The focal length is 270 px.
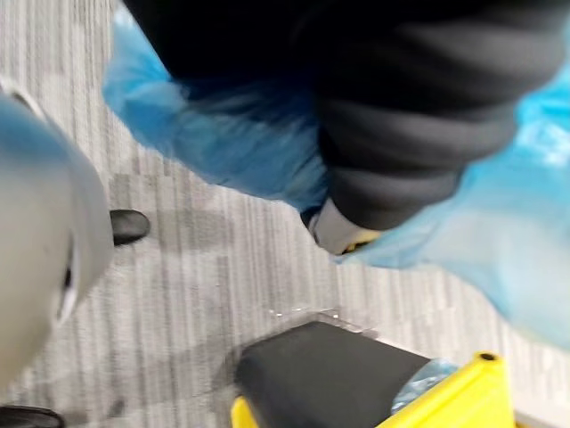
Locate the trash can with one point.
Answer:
[324, 374]

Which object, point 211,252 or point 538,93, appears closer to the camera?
point 538,93

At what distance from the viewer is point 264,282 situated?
0.673 metres

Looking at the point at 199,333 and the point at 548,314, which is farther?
the point at 199,333

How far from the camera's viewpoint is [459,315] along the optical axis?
1103mm

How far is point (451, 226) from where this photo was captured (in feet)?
0.288

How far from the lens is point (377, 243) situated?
96 millimetres

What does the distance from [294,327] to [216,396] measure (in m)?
0.231

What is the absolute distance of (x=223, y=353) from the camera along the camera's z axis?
0.618 m

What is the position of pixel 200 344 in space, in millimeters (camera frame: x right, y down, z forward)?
(-206, 274, 599)

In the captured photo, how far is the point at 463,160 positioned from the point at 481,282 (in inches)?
3.07

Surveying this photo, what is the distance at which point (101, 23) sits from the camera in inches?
21.85

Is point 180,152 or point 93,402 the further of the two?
point 93,402

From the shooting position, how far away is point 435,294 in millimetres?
1030

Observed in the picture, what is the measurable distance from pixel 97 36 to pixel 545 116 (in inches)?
29.88

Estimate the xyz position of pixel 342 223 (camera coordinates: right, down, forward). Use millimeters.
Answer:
(15, 1, 82)

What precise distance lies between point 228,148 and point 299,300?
0.665m

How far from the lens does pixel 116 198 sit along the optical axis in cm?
53.8
